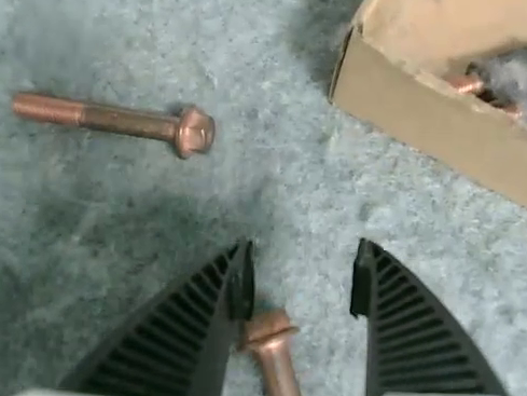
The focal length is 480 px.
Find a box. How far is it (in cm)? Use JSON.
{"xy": [442, 121], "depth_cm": 16.3}
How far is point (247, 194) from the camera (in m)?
0.176
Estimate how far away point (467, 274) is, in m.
0.172
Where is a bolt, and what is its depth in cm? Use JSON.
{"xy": [113, 119], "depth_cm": 17.5}
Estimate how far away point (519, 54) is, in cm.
19.6
